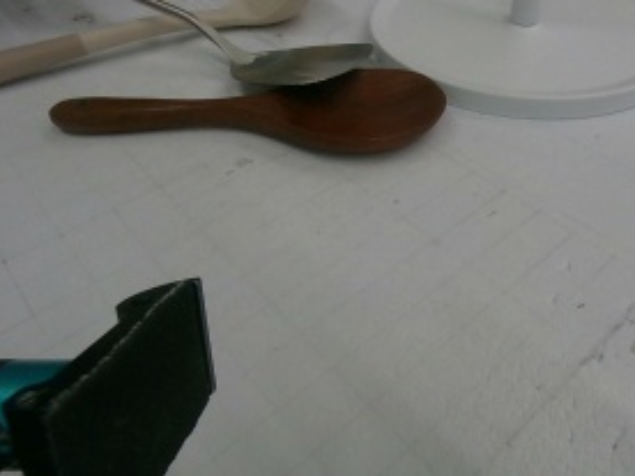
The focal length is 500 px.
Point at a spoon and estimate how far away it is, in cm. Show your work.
Location: (364, 111)
Endpoints: (51, 111), (442, 111)
Apparent span = 442 - 51 = 391 px
Physical span ≈ 20.8 cm
Distance from the camera = focal length × physical span / apparent span = 500 × 20.8 / 391 = 26.6 cm
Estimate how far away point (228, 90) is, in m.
0.301
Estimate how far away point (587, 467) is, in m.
0.154
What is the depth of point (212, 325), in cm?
19.0
